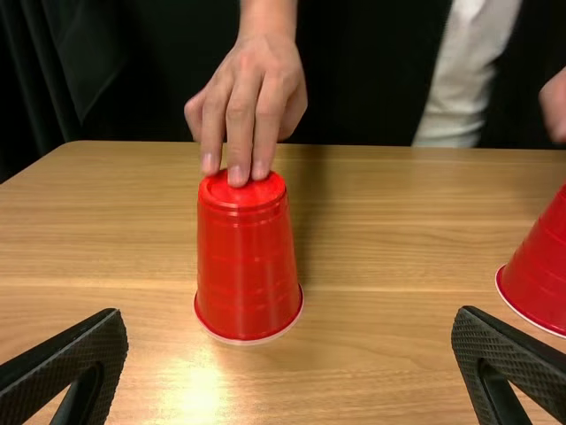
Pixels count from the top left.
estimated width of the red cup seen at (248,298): 7 centimetres
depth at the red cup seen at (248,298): 25 centimetres
